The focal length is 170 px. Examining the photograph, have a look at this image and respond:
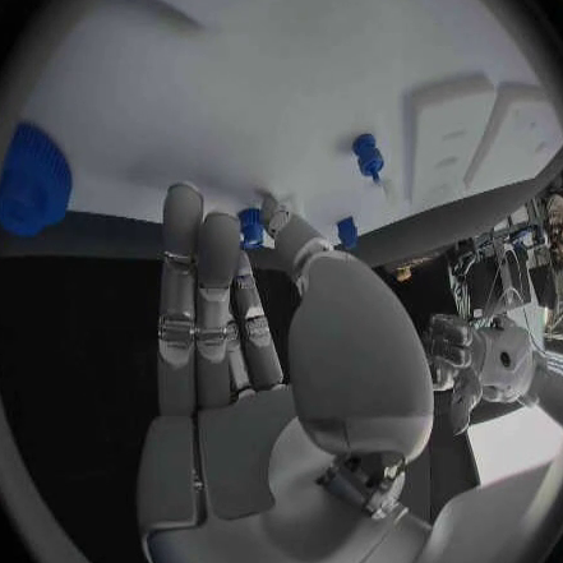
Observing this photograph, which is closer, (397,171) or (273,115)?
(273,115)

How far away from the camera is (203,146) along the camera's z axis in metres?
0.068

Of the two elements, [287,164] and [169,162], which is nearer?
[169,162]

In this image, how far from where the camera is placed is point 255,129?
0.067 metres

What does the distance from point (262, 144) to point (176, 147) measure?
4.2 centimetres

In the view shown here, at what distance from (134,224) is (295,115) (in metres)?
0.138

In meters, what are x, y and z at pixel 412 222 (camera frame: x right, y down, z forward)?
(0.206, -0.076, 0.217)

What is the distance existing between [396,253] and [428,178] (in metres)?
0.361

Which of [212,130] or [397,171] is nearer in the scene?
[212,130]

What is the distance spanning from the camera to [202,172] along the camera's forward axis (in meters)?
0.083

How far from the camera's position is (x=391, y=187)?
111 mm

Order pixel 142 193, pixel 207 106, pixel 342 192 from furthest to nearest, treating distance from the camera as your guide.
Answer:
1. pixel 342 192
2. pixel 142 193
3. pixel 207 106

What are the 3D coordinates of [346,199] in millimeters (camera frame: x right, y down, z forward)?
(55, -56, 135)

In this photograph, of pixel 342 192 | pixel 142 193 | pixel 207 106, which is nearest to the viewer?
pixel 207 106

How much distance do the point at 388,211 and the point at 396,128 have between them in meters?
0.110

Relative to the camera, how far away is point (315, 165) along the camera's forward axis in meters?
0.095

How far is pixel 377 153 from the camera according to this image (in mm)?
72

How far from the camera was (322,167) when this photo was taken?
0.319 ft

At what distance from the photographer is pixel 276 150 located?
0.264ft

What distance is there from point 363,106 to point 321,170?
0.044 m

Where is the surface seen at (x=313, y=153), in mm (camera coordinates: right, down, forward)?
(18, -57, 86)

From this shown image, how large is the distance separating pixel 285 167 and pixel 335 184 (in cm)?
4.2

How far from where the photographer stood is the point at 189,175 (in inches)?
3.20
